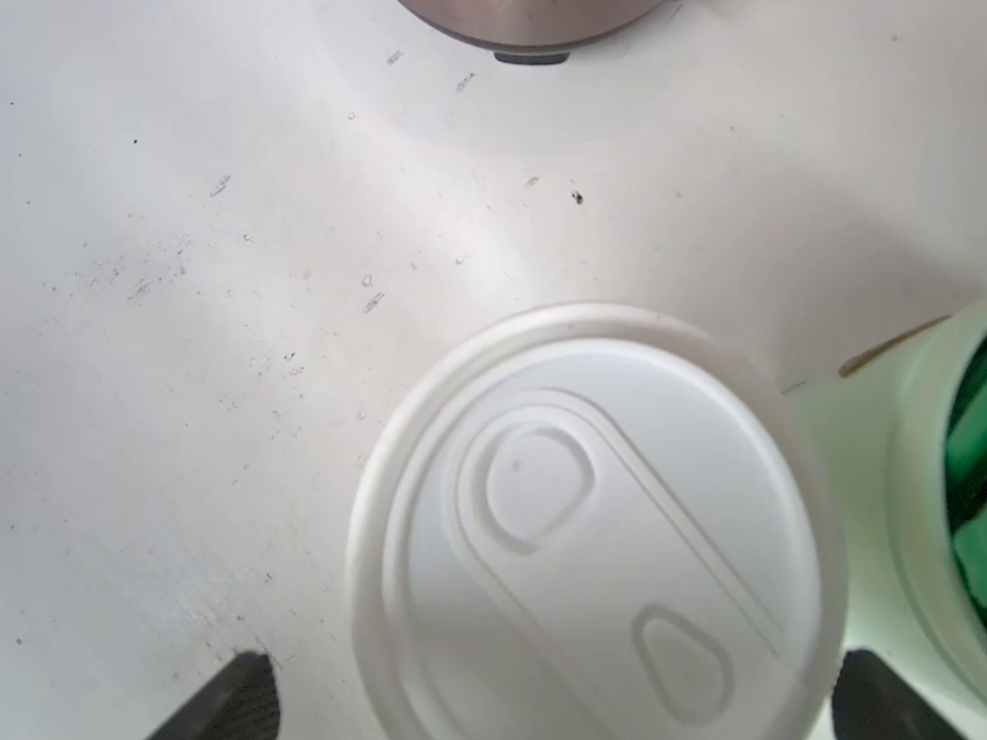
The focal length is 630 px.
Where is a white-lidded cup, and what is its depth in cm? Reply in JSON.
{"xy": [600, 552], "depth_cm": 10.3}
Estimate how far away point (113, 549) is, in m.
0.277
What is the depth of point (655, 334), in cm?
11.6
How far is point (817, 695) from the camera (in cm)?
9.7
